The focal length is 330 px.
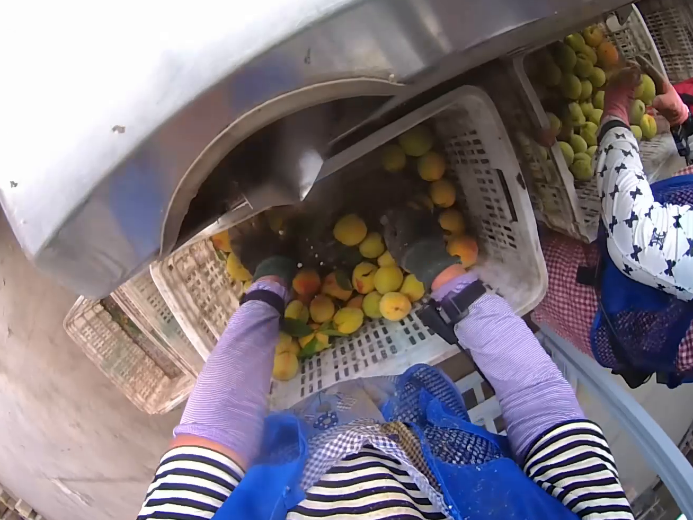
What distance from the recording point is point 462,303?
389mm

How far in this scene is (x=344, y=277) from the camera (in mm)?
662

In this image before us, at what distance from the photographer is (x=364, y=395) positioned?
0.389m

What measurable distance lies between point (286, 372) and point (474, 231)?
0.467 m

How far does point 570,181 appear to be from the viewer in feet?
1.384

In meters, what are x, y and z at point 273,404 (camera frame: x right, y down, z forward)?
(-0.123, 0.259, 0.528)

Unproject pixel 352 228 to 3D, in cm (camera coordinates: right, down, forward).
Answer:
(1.2, -6.2, 63.2)

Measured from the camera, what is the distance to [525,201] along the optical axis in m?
0.424

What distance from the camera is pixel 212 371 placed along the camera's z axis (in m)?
0.311

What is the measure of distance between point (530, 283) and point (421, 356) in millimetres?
224

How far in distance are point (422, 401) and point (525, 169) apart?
0.457 meters

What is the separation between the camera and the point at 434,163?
0.612 meters

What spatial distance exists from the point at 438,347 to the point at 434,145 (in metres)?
0.374

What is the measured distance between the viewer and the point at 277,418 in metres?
0.339

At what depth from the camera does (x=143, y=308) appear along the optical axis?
2.968ft

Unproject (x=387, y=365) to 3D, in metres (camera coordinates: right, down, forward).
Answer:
(0.069, 0.169, 0.499)
